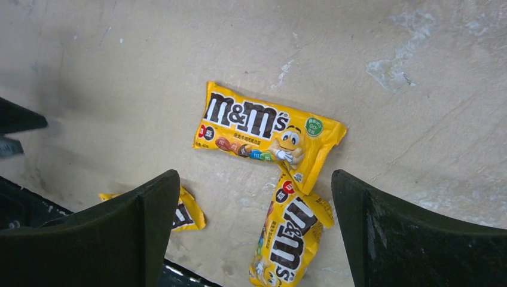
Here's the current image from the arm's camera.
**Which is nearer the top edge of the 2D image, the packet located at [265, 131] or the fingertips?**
The packet located at [265, 131].

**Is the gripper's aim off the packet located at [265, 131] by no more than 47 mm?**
Yes.

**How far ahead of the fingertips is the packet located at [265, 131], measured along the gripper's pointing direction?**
About 2.4 in.

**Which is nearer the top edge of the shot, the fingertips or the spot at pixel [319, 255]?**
The fingertips.

